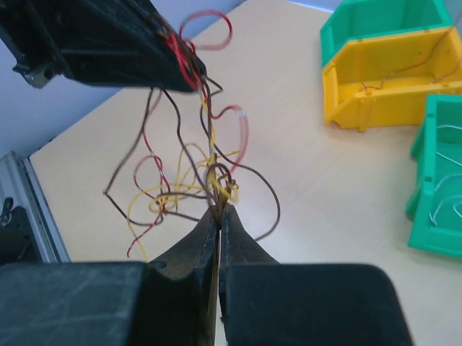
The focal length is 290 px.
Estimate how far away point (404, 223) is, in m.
0.347
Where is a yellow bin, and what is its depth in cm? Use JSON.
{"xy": [368, 94], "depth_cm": 37.4}
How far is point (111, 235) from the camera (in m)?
0.453
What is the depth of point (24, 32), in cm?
15.7
